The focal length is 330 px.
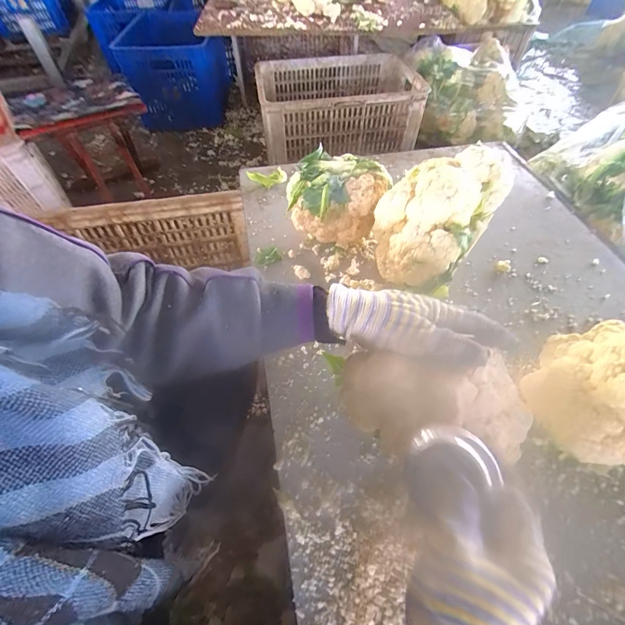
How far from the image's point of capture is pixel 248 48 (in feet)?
5.24

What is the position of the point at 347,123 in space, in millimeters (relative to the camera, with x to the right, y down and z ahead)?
(114, -611, 1050)

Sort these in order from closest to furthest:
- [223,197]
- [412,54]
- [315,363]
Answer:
[315,363] → [223,197] → [412,54]

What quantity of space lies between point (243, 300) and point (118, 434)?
0.486ft

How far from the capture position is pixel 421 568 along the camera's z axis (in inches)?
7.18

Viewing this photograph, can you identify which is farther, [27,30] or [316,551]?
[27,30]

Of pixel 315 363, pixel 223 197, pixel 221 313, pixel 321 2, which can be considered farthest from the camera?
pixel 321 2

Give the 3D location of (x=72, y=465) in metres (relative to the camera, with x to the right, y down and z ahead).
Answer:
(-0.106, 0.067, 0.143)

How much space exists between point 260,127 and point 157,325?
1.42 meters

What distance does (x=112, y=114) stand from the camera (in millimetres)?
895

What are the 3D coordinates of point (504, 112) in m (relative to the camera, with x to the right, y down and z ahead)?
(0.664, -0.692, 1.124)

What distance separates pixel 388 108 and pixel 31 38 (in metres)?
1.48

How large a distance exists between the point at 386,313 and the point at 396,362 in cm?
4.3

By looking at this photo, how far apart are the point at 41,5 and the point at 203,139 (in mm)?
1403

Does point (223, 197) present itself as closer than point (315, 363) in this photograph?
No

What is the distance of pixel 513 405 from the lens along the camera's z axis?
27.7cm

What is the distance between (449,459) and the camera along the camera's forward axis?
22.2 cm

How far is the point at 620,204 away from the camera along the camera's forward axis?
2.159 feet

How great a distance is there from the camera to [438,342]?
272mm

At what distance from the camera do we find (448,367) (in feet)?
0.86

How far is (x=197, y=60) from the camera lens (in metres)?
1.26

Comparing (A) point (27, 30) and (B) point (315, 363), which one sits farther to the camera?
(A) point (27, 30)

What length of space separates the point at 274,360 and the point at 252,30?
3.935 feet
